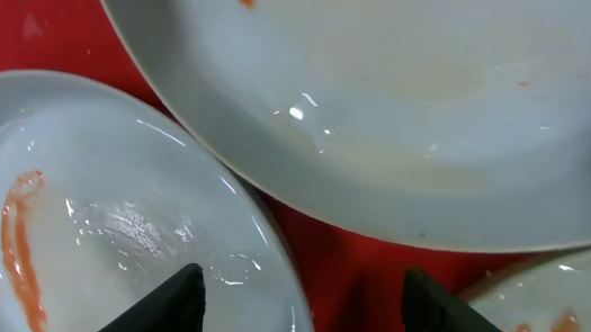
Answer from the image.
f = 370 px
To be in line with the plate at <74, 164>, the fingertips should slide 3.5in to the left.
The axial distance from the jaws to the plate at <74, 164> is 2.1in.
